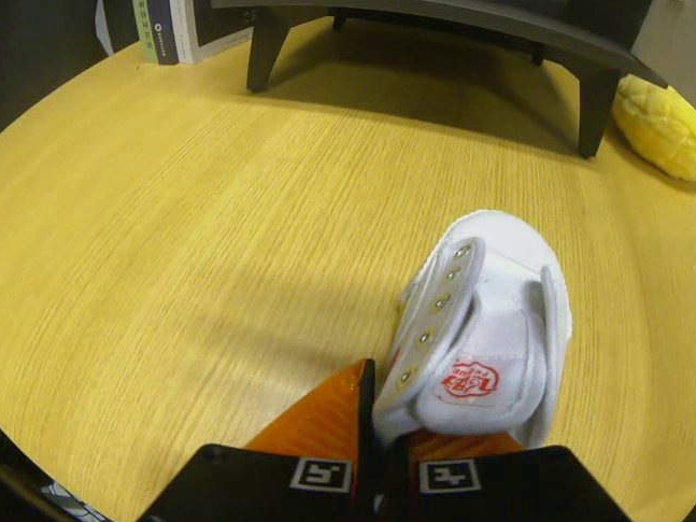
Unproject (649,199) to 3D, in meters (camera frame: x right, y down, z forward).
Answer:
(0.239, -0.050, 0.202)

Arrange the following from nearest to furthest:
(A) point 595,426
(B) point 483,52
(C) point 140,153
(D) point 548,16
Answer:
1. (A) point 595,426
2. (D) point 548,16
3. (C) point 140,153
4. (B) point 483,52

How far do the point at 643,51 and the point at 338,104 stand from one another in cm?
24.0

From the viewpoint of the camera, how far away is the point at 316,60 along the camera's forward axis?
1.034ft

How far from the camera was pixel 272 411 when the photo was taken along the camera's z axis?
0.472 feet

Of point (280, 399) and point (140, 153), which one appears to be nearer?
point (280, 399)

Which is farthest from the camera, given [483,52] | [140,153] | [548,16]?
[483,52]

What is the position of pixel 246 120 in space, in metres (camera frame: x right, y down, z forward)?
(-0.085, -0.127, 0.255)

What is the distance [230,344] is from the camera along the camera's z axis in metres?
0.161

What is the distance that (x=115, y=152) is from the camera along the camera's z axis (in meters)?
0.241

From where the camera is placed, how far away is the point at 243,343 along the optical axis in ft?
0.530

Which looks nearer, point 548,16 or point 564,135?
point 548,16

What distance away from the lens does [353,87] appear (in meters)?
0.280

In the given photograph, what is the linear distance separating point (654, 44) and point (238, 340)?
0.307m

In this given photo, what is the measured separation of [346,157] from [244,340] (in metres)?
0.148

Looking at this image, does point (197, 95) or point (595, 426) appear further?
point (197, 95)

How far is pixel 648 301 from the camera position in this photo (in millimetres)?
158

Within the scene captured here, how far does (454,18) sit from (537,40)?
0.174 ft

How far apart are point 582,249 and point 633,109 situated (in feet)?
0.561

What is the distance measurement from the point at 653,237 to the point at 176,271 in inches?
12.37

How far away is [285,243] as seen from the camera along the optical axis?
0.191 m

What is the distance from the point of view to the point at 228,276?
0.594 feet

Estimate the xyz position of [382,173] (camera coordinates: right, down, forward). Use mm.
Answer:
(21, -64, 218)
